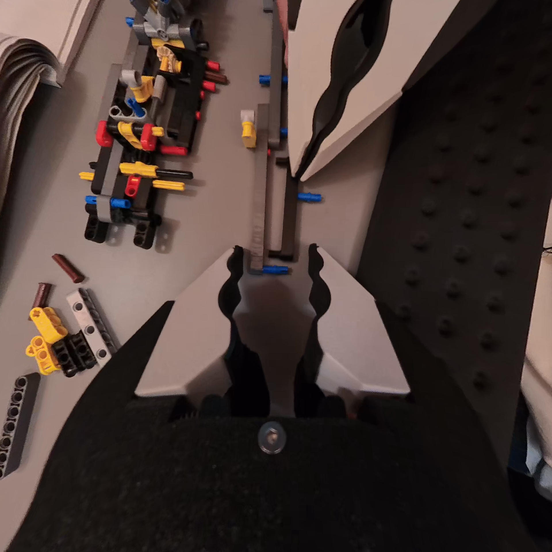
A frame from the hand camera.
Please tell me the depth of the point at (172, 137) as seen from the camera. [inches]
6.2 inches
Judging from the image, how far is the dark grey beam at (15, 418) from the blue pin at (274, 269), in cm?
17.0 centimetres
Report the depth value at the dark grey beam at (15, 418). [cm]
13.1 centimetres
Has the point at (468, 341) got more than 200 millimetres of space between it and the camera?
no
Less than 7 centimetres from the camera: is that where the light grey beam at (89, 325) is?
no
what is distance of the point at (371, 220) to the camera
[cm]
15.0 centimetres
